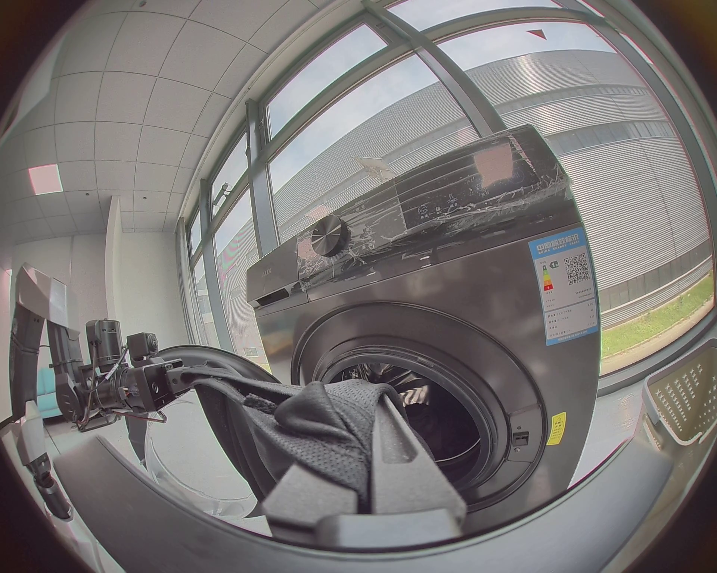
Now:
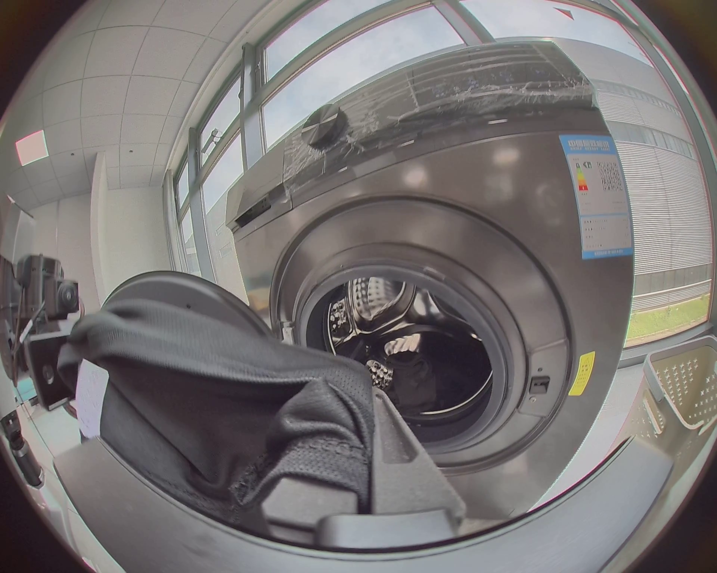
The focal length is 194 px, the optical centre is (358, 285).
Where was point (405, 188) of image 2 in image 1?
[399, 297]
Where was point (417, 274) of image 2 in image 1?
[412, 362]
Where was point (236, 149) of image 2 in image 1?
[245, 203]
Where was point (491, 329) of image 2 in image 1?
[474, 401]
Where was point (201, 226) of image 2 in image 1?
[213, 271]
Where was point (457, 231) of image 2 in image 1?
[441, 331]
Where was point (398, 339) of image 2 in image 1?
[409, 390]
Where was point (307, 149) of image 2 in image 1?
[318, 255]
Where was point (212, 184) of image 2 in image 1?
[223, 231]
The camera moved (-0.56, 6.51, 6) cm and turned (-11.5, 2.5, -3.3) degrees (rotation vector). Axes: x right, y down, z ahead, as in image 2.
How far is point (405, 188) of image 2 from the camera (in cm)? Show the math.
Same point in image 1: (399, 297)
Lens distortion: too large to triangulate
Estimated depth ≈ 17.5 cm
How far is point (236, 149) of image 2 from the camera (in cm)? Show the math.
Same point in image 1: (245, 203)
Lens distortion: too large to triangulate
Estimated depth ≈ 142.4 cm
